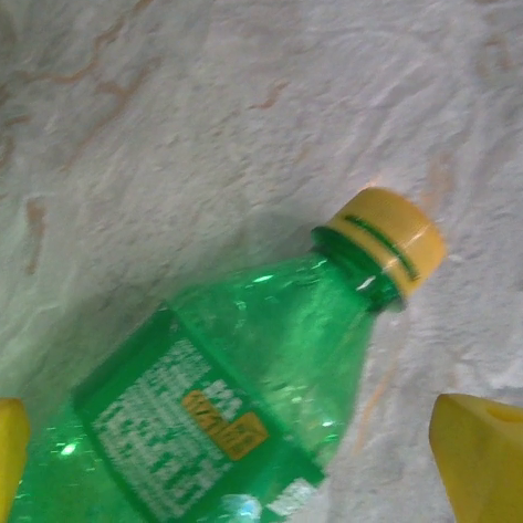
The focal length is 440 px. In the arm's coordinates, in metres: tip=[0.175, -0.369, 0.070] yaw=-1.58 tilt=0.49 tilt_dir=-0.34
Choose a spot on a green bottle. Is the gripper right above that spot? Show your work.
Green bottle: at (213, 418)
Where the gripper would land: (223, 414)
Gap right in the picture ≈ -0.002 m
Gap up in the picture ≈ -0.001 m
Picture right, in the arm's axes = (cos(yaw), sin(yaw)) = (cos(-1.58), sin(-1.58)) = (-0.009, -1.000)
Picture up, in the arm's axes = (-sin(yaw), cos(yaw)) = (1.000, -0.009)
Move = gap right × picture right + gap up × picture up = -0.002 × (-0.009, -1.000) + (-0.001) × (1.000, -0.009) = (-0.001, 0.002) m
New position = tip + move = (0.175, -0.369) + (-0.001, 0.002) = (0.174, -0.367) m
Distance to move = √((-0.001)² + 0.002²) = 0.002 m
Lined up (within 0.02 m)? 0.002 < 0.02, so yes
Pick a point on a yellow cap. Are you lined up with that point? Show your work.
Yellow cap: at (378, 219)
Where the gripper would land: (223, 414)
Gap right in the picture ≈ 0.043 m
Gap up in the picture ≈ 0.044 m
Picture right, in the arm's axes = (cos(yaw), sin(yaw)) = (cos(-1.58), sin(-1.58)) = (-0.009, -1.000)
Picture up, in the arm's axes = (-sin(yaw), cos(yaw)) = (1.000, -0.009)
Move = gap right × picture right + gap up × picture up = 0.043 × (-0.009, -1.000) + 0.044 × (1.000, -0.009) = (0.044, -0.043) m
New position = tip + move = (0.175, -0.369) + (0.044, -0.043) = (0.219, -0.412) m
Distance to move = √(0.044² + (-0.043)²) = 0.062 m
Lined up (within 0.02 m)? 0.062 ≥ 0.02, so no
